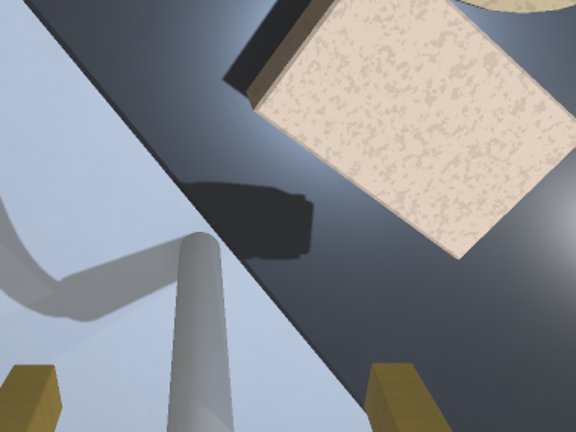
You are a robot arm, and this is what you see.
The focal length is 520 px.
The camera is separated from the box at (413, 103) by 11.7 centimeters.
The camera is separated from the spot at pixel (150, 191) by 105.7 centimeters.
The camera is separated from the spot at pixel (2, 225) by 103.4 centimeters.
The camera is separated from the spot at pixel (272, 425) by 138.3 centimeters.
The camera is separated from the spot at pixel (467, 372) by 18.2 centimeters.
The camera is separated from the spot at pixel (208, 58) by 12.6 centimeters.
